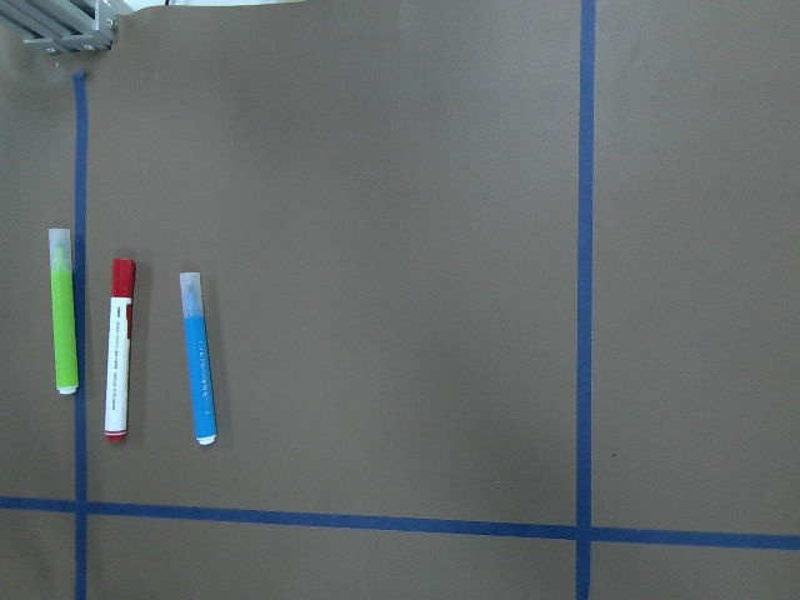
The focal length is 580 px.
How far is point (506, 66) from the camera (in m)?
0.427
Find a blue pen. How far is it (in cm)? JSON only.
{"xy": [198, 359], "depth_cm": 44.6}
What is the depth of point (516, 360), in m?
0.423
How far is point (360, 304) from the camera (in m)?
0.439
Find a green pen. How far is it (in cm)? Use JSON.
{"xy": [63, 296], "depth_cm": 46.3}
